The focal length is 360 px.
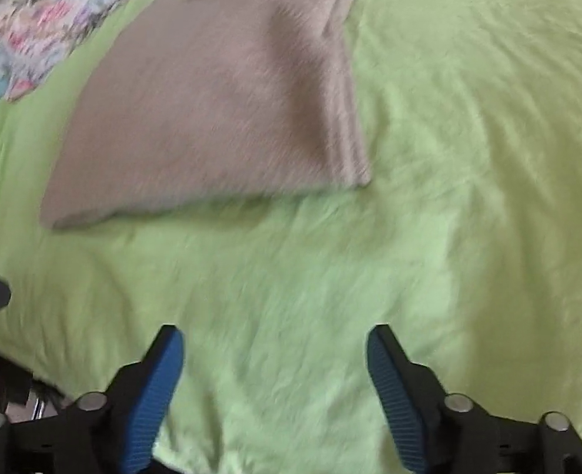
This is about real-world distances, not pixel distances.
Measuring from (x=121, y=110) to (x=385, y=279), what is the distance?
0.675 feet

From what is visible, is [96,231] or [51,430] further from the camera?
[96,231]

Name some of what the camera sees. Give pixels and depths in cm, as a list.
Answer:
- garment (218,102): 20.3 cm

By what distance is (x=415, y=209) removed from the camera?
0.180 metres

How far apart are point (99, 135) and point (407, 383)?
0.245m

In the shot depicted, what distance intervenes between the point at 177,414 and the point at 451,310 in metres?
0.144

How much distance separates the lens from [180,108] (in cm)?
20.8

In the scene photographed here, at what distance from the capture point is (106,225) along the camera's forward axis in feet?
0.737

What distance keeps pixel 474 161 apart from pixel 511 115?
2.02 inches

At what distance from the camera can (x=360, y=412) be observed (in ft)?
0.484

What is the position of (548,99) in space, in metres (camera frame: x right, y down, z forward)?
(0.177, -0.094, 0.190)

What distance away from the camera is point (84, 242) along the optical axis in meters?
0.228

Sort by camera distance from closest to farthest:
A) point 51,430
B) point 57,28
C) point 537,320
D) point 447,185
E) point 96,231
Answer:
point 51,430 < point 537,320 < point 447,185 < point 96,231 < point 57,28

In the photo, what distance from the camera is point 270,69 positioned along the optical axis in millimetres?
205

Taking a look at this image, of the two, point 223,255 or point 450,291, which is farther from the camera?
point 223,255

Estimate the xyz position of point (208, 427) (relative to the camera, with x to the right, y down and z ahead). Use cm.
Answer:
(-4.0, 9.4, 15.8)

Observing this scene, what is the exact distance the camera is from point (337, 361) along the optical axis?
0.158 metres

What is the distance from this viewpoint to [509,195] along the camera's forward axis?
0.169m
